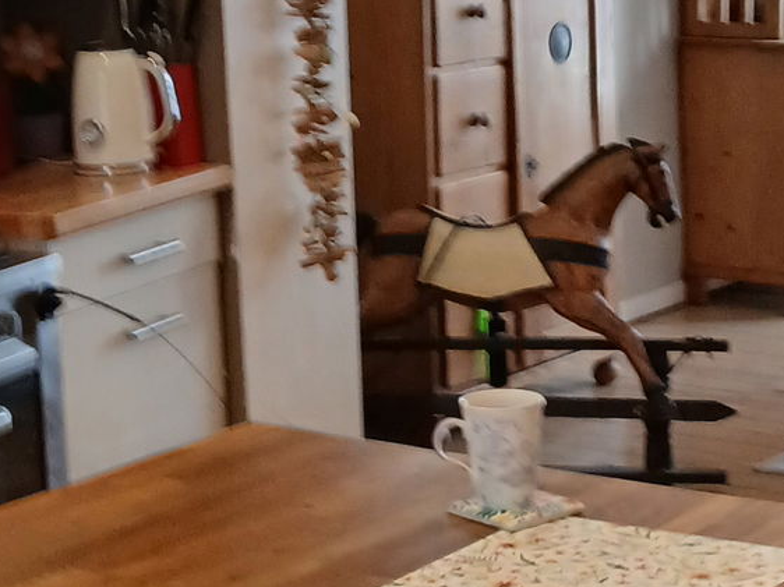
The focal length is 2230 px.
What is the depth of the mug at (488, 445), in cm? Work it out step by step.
Edge pixels: (488, 386), (488, 520)
Actual size ≈ 13.0 cm
Size in the image = 520 − 386 = 134 px
Distance = focal length × actual size ÷ size in the image = 2230 × 13.0 ÷ 134 = 216.3 cm
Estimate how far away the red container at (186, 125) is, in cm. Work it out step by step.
Edge pixels: (190, 58), (181, 171)
Actual size ≈ 22.9 cm
Size in the image = √((190 − 181)² + (171 − 58)²) = 113 px
Distance = focal length × actual size ÷ size in the image = 2230 × 22.9 ÷ 113 = 451.9 cm
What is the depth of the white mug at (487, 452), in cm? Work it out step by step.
Edge pixels: (487, 386), (487, 518)
Actual size ≈ 12.9 cm
Size in the image = 518 − 386 = 132 px
Distance = focal length × actual size ÷ size in the image = 2230 × 12.9 ÷ 132 = 217.9 cm
